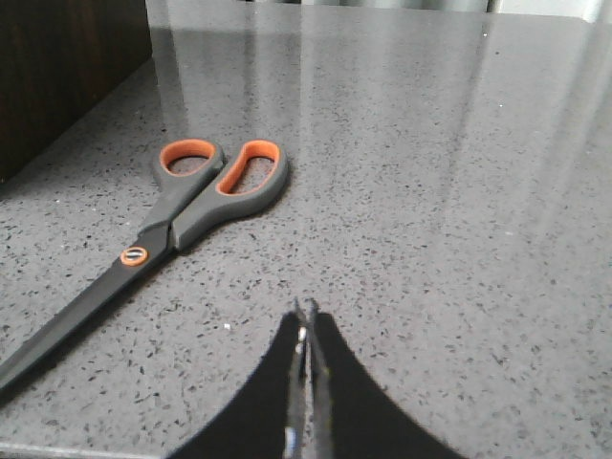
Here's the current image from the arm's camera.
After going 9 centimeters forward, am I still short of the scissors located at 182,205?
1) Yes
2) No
1) Yes
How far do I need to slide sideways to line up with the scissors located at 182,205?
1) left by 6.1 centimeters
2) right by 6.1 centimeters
1) left by 6.1 centimeters
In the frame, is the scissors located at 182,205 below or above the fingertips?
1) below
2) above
2) above
